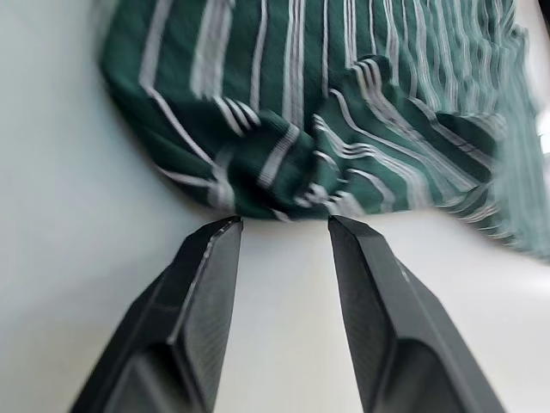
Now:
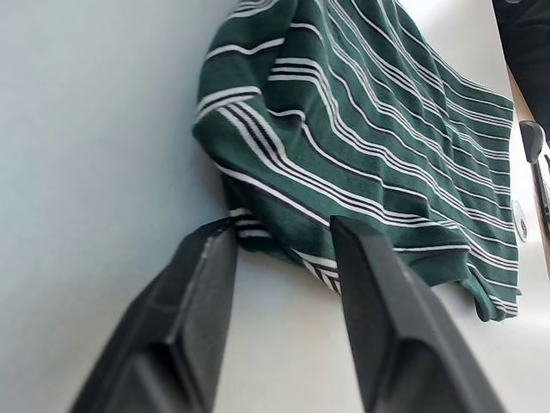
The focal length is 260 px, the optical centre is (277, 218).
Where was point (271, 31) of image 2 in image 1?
out of view
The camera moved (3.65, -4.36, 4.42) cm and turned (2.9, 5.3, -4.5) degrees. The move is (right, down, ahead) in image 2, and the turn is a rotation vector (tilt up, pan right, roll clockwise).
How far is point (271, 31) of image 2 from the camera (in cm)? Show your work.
In image 1: out of view, so can't triangulate
Depth by eye: about 11.1 cm
